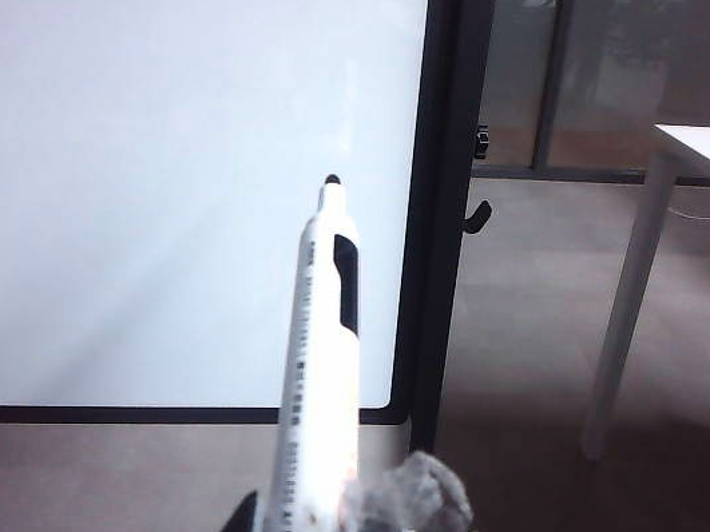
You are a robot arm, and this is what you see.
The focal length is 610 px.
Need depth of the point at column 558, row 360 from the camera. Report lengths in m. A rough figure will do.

Around 1.73 m.

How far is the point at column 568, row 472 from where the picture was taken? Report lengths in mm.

Around 1364 mm.

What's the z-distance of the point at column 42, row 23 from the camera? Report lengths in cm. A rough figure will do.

Around 36 cm.

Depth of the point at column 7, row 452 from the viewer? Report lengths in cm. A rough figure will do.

Around 140 cm.

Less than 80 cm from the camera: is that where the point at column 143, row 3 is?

Yes.

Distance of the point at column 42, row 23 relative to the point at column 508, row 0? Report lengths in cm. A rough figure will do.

Around 281 cm.

